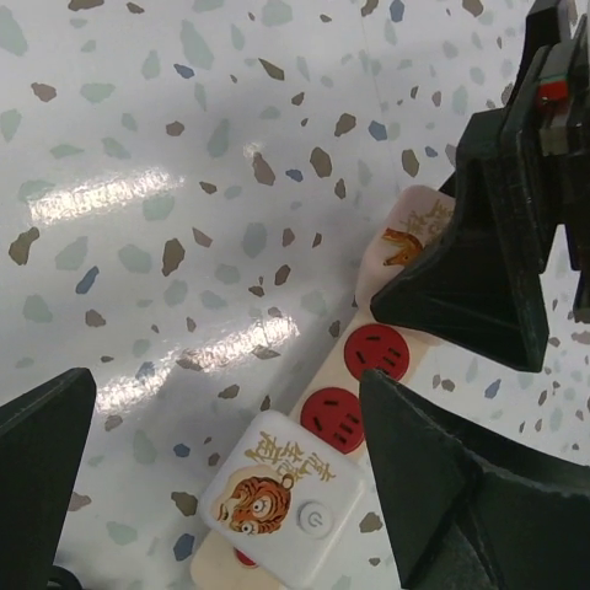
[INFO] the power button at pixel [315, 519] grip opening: 0.015 m
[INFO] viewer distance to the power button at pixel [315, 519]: 0.193 m
